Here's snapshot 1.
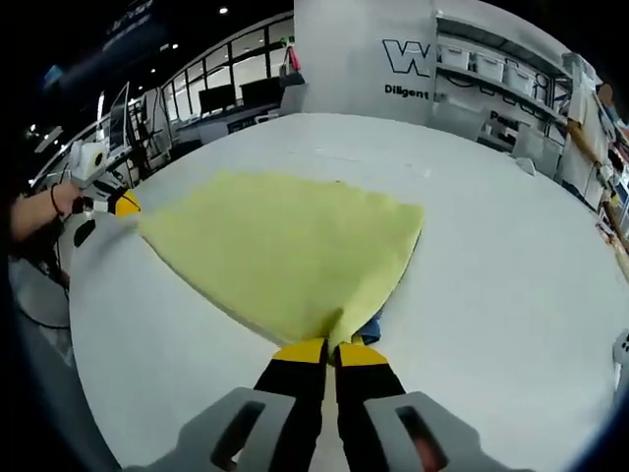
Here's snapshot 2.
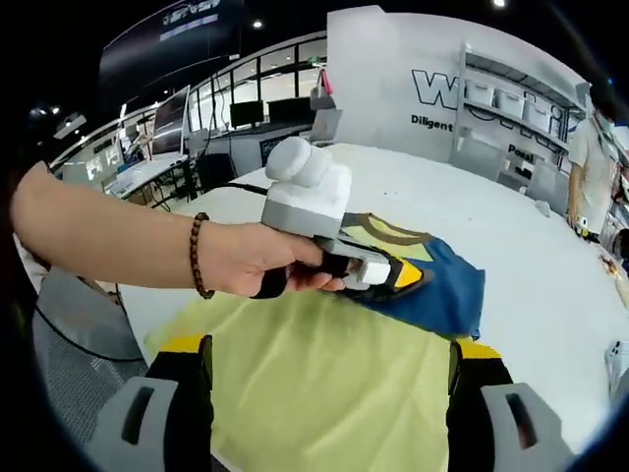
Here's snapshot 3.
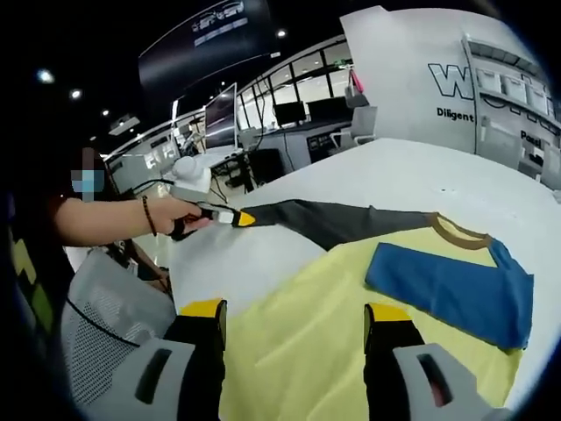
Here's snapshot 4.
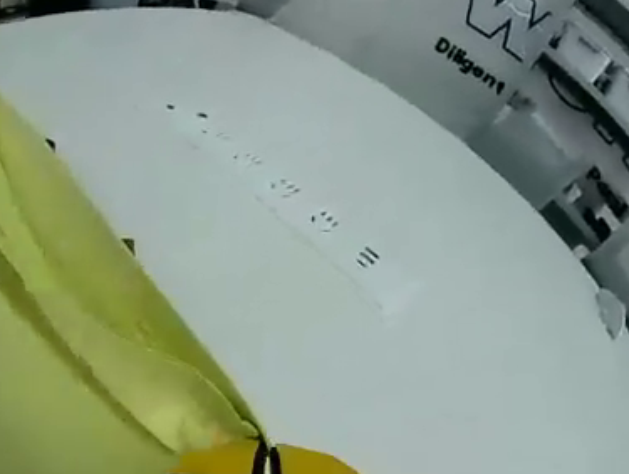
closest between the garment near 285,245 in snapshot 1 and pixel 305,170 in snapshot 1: garment near 285,245 in snapshot 1
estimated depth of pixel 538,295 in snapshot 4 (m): 0.38
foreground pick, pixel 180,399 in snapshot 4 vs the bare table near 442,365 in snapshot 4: pixel 180,399 in snapshot 4
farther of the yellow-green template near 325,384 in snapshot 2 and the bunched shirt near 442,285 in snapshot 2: bunched shirt
